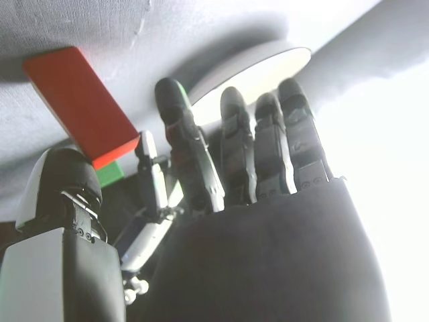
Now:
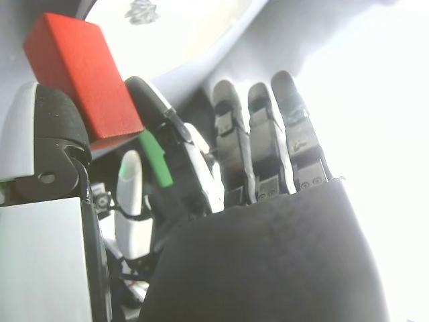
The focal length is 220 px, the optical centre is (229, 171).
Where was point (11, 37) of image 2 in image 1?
[151, 93]
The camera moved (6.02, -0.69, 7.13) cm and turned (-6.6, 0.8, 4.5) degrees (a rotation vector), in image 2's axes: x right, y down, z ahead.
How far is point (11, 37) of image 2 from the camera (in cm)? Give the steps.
Match in image 1: (151, 93)
Lens distortion: too large to triangulate
Depth ≈ 14.7 cm
